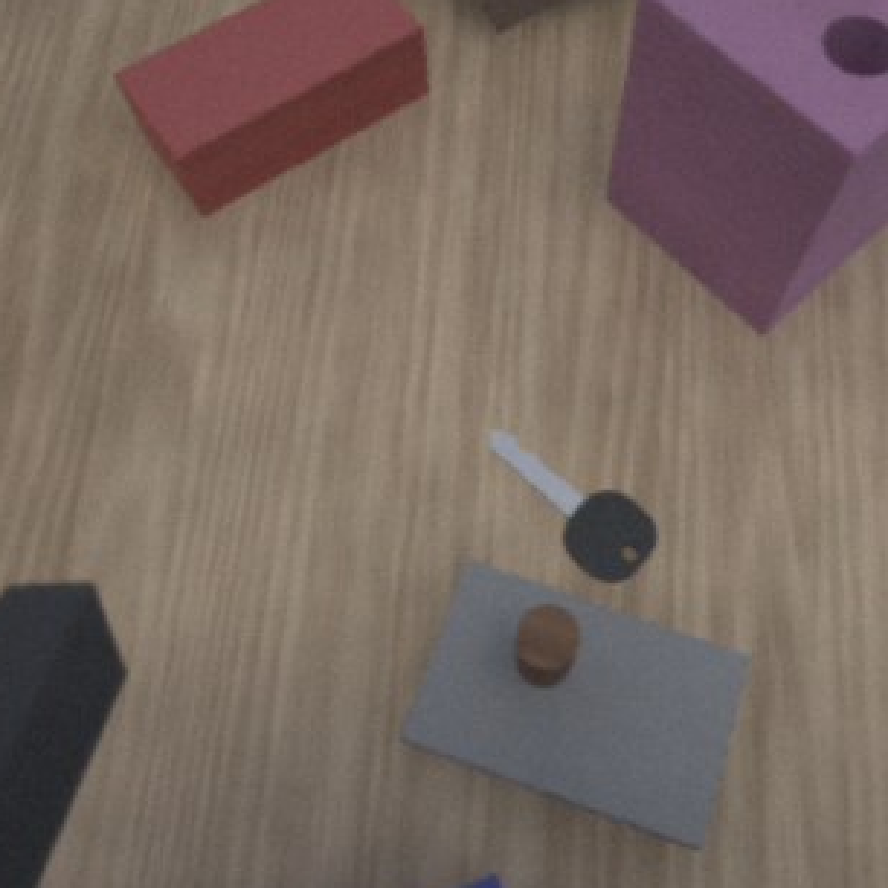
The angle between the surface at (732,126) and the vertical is 0 deg.
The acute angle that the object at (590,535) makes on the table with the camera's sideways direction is 45 deg.
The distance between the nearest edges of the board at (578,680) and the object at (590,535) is 0.9 cm.
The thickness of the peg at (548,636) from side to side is 1.4 cm.
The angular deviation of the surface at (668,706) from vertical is 90 deg.
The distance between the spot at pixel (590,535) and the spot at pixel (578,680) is 4.0 cm.
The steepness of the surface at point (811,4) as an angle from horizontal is 0 deg.
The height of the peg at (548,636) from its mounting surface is 2.7 cm.
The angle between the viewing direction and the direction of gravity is 23 deg.
